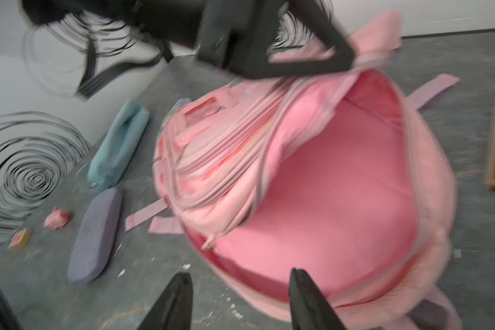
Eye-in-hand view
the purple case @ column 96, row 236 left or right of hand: Left
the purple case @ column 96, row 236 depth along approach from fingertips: 23.3 cm
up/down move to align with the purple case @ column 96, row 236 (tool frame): Down 21.9 cm
